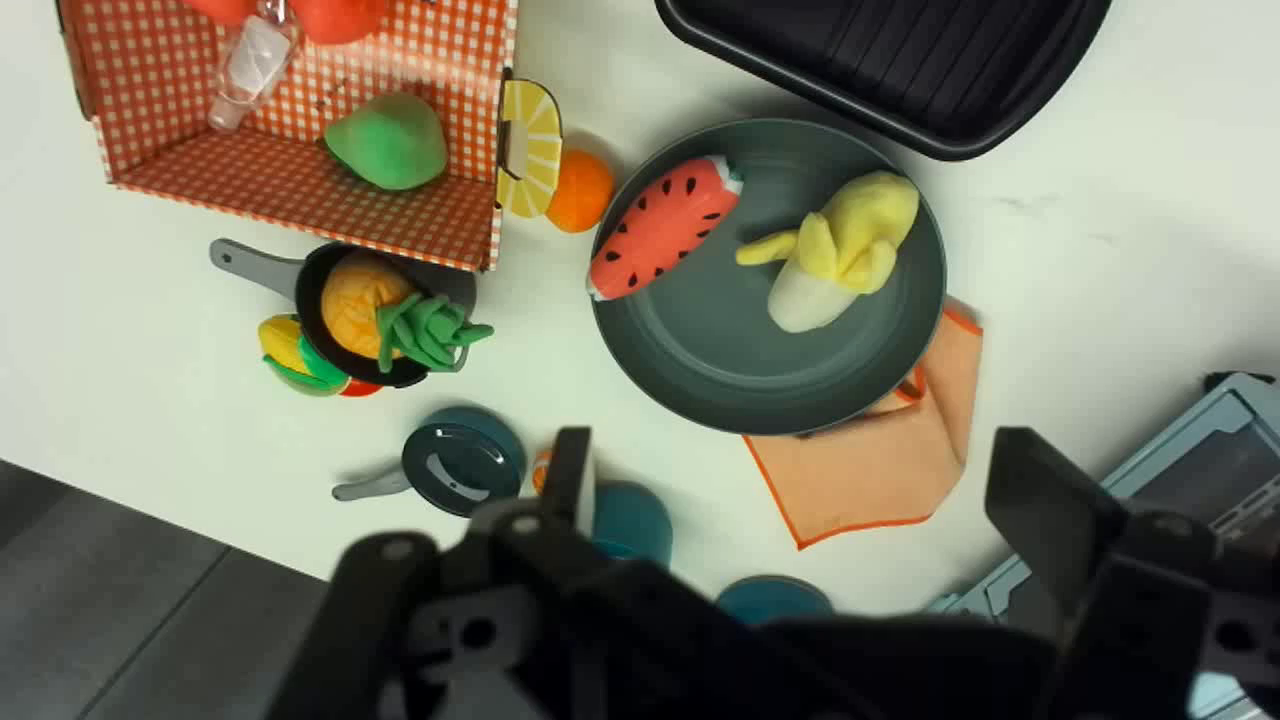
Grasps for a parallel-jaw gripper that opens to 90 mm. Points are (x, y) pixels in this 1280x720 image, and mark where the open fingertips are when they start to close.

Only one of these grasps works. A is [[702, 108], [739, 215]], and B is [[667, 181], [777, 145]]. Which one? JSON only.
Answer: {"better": "A", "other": "too_narrow"}

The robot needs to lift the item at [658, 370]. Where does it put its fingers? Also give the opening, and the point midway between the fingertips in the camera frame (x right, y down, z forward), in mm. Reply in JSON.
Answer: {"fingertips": [[740, 221], [744, 266]], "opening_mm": 36, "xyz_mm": [73, -87, 541]}

